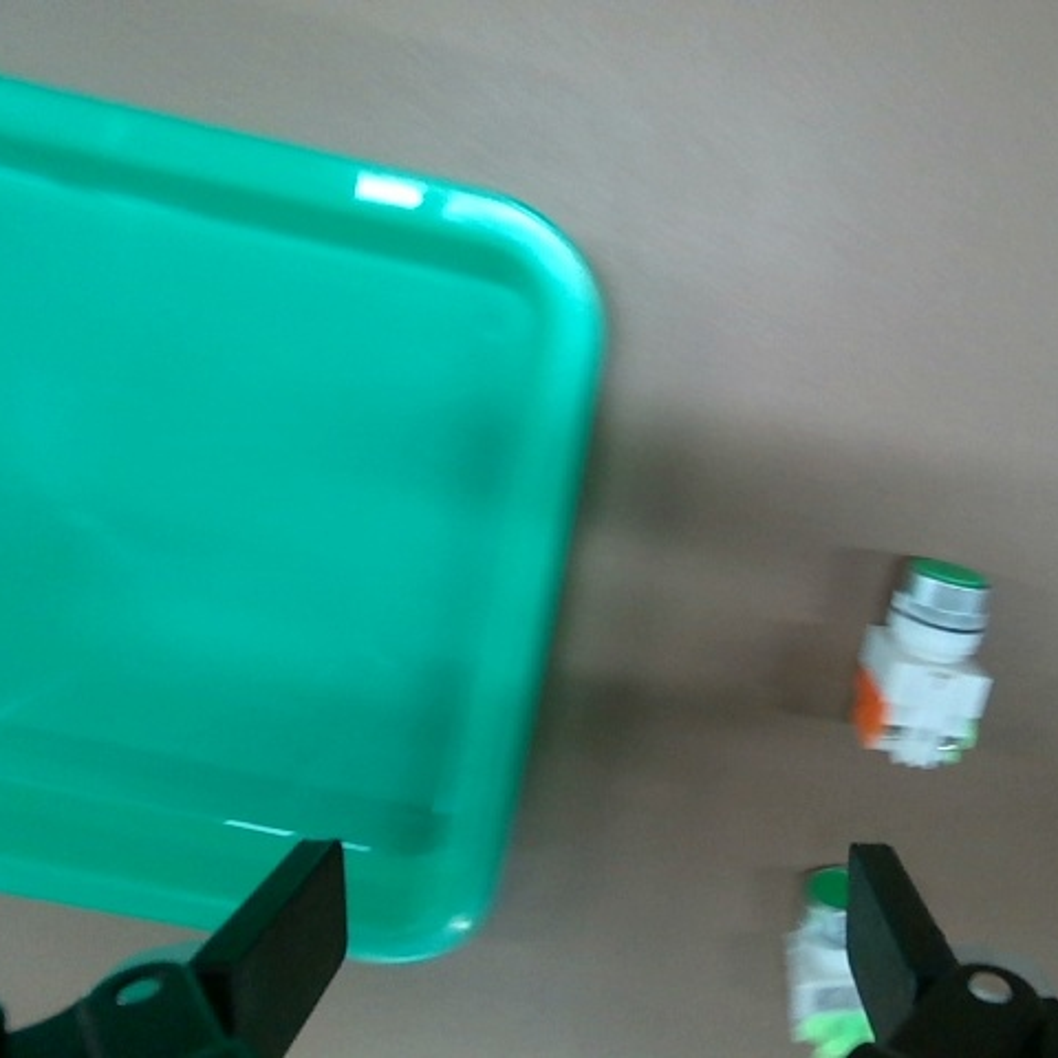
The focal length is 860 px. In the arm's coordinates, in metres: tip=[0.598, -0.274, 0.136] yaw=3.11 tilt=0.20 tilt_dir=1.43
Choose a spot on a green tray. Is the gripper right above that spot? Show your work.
Green tray: at (272, 386)
Where the gripper would land: (630, 604)
Gap right in the image ≈ -0.118 m
Gap up in the image ≈ 0.078 m
Image right, in the arm's axes = (cos(yaw), sin(yaw)) = (cos(3.11), sin(3.11)) = (-1.000, 0.032)
Image up, in the arm's axes = (-sin(yaw), cos(yaw)) = (-0.032, -1.000)
Move = gap right * image right + gap up * image up = -0.118 * (-1.000, 0.032) + 0.078 * (-0.032, -1.000) = (0.116, -0.082) m
Target = tip + move = (0.598, -0.274) + (0.116, -0.082) = (0.714, -0.356) m
Distance to move = sqrt(0.116^2 + (-0.082)^2) = 0.142 m
Lined up (within 0.02 m)? 0.142 >= 0.02, so no
